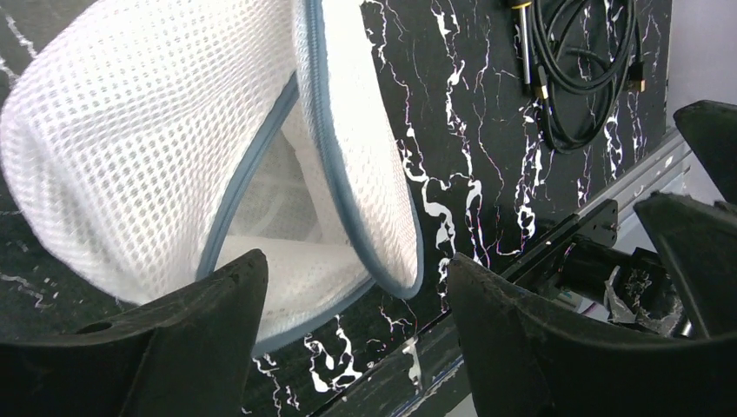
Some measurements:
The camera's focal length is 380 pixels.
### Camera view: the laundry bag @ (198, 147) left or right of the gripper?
left

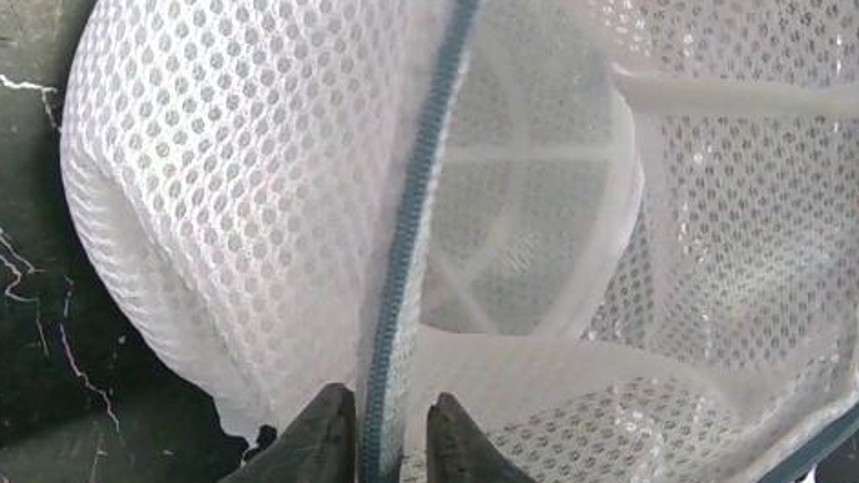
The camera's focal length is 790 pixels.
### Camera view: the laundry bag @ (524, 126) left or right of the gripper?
right

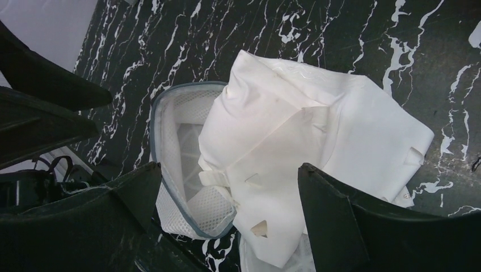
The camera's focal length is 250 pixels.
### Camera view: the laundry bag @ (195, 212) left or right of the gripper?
left

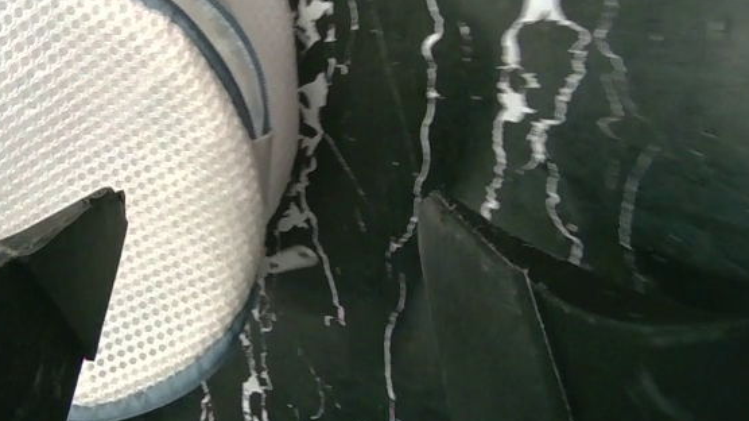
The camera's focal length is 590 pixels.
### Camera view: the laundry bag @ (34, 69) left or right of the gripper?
left

